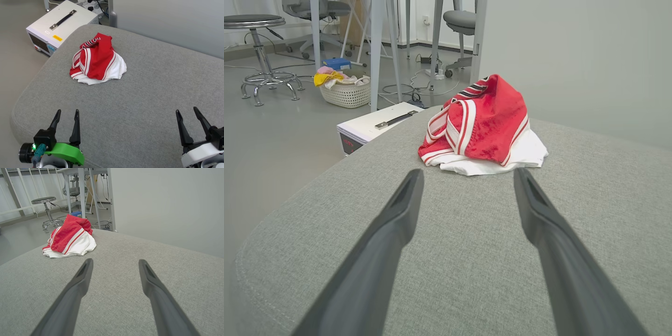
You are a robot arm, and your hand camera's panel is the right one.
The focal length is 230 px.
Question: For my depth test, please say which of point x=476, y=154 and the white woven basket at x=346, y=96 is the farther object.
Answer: I'd go with the white woven basket at x=346, y=96.

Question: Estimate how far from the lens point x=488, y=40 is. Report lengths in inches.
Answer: The depth is 26.3 in.

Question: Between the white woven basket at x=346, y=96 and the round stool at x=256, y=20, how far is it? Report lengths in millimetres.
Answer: My estimate is 568 mm.

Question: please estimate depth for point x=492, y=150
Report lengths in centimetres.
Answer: It's about 29.5 cm away.

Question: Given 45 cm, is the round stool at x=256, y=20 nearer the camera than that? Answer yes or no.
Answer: No.

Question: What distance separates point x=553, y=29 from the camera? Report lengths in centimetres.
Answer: 57.4 cm.

